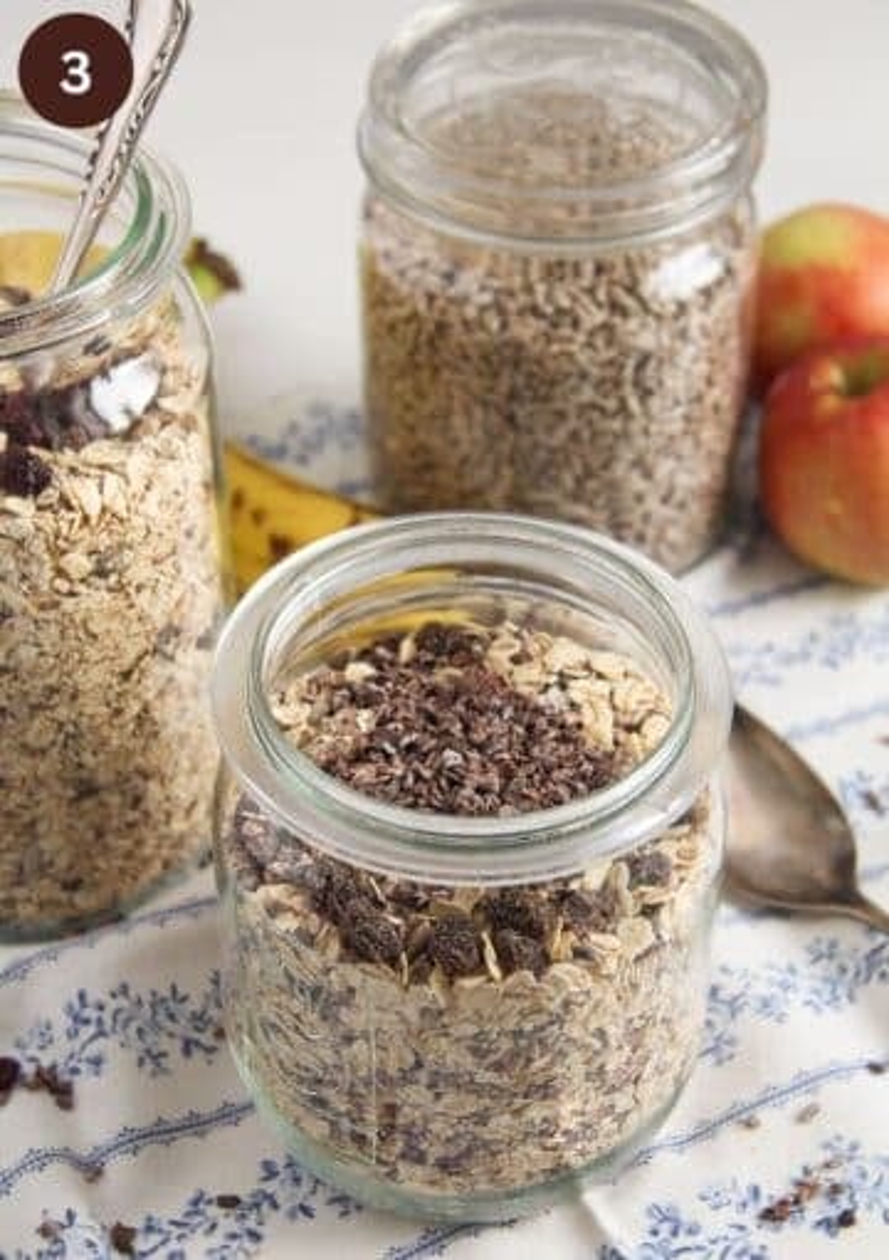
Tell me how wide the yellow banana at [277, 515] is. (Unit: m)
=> 0.032
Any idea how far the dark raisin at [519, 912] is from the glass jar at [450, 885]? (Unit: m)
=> 0.016
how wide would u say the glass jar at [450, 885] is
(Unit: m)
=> 0.107
